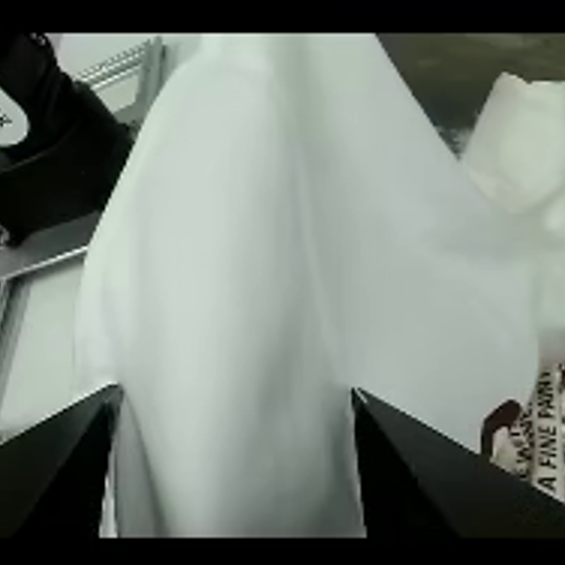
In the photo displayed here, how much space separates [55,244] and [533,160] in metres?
0.414

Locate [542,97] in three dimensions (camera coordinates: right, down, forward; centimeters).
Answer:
(14.9, -10.6, 41.7)

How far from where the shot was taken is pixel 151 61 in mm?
771

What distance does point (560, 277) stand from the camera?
0.317 metres

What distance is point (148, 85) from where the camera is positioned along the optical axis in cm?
73.5

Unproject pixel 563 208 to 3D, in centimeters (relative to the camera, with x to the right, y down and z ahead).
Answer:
(13.3, -3.5, 34.3)

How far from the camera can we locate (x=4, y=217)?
0.621 meters

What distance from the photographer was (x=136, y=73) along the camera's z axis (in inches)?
30.81

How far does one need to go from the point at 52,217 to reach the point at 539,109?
0.413m

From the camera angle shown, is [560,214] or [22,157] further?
[22,157]

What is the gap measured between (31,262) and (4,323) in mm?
61

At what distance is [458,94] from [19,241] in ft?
1.350

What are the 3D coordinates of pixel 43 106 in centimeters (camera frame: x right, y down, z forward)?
(-19.8, -14.6, 56.6)

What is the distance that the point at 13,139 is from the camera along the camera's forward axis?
0.555 metres

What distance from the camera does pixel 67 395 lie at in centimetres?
51.3

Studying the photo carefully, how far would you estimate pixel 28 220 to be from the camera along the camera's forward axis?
24.56 inches

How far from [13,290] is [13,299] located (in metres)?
0.011

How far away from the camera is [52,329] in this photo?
57.9cm

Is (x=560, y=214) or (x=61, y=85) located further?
(x=61, y=85)

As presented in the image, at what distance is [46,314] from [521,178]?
0.403m
